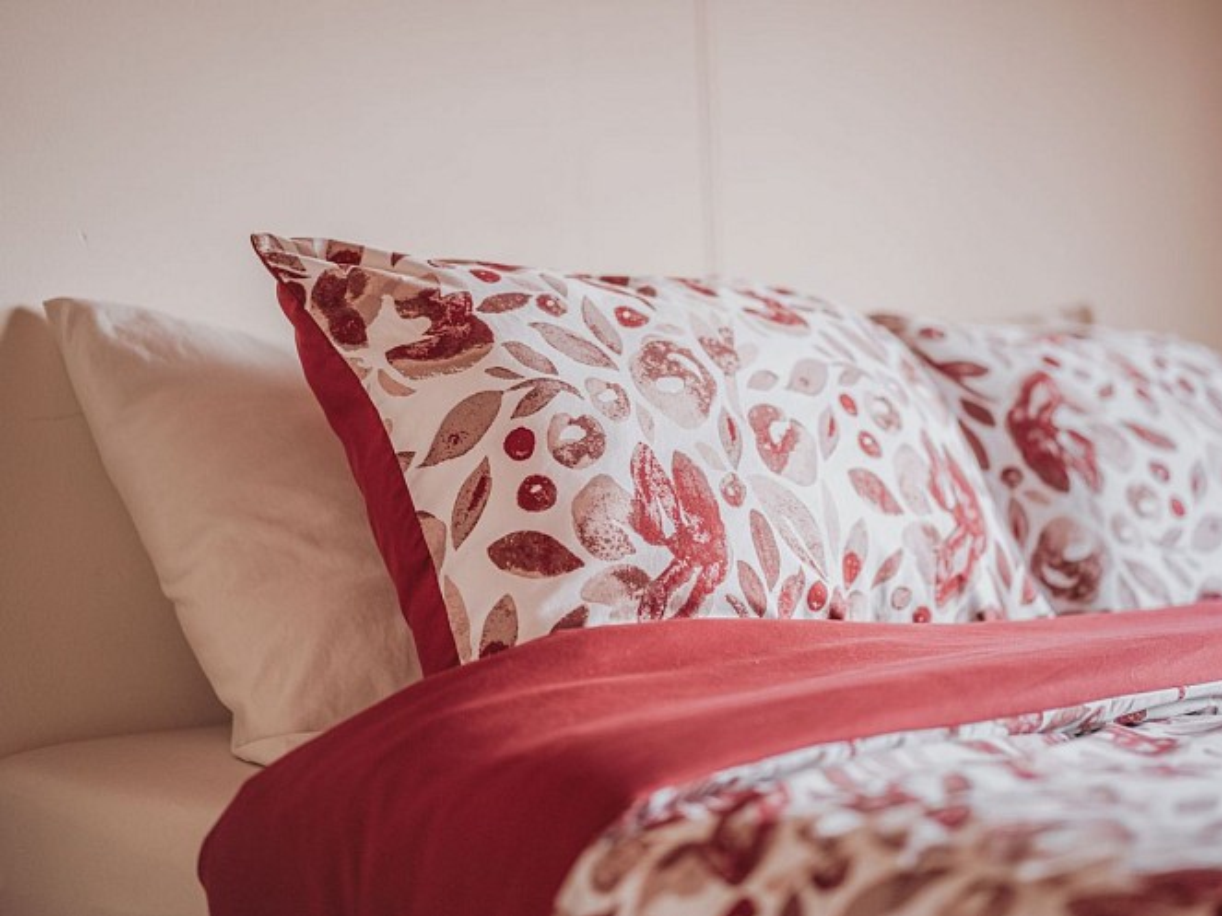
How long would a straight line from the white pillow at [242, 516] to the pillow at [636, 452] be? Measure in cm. 36.9 cm
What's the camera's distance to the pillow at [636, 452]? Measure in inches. 81.4 in
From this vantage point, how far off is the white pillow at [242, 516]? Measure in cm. 218.7 cm
